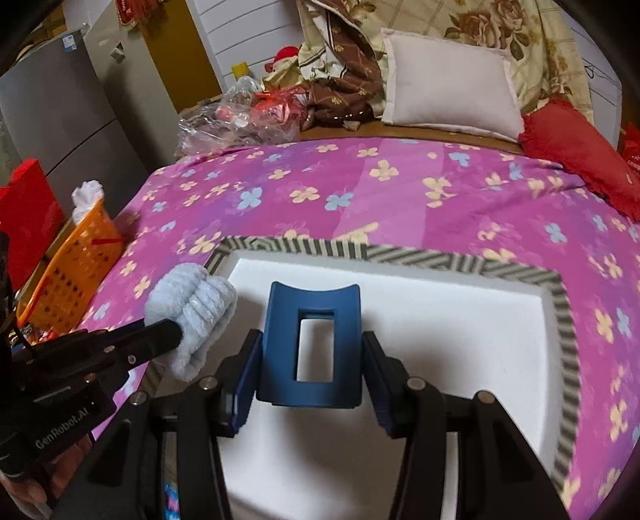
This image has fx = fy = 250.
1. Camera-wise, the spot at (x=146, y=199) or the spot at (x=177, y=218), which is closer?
spot at (x=177, y=218)
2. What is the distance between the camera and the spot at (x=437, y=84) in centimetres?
42.3
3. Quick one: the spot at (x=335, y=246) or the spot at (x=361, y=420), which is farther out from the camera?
spot at (x=335, y=246)
